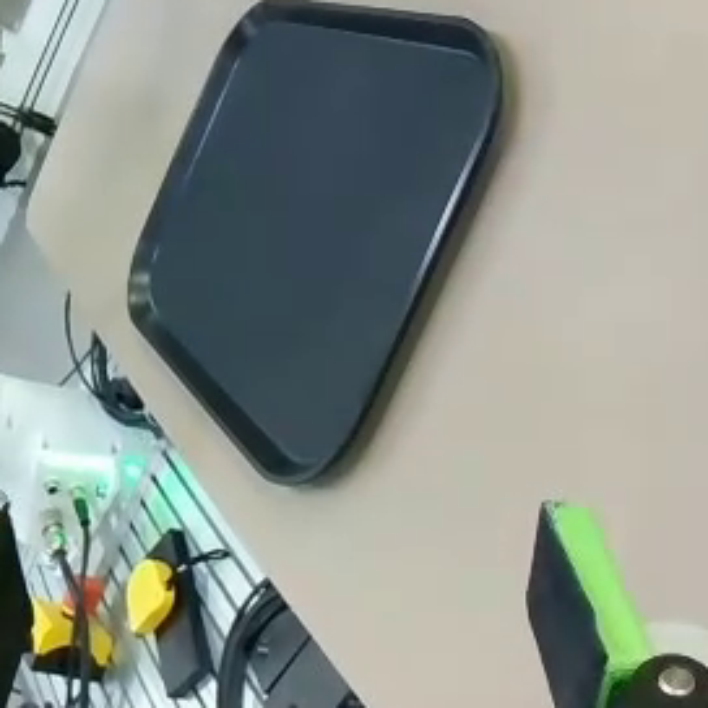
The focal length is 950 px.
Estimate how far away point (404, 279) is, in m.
0.47
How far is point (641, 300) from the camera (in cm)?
34.6
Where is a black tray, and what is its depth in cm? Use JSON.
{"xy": [316, 196], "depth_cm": 56.0}
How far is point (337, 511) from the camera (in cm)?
46.2
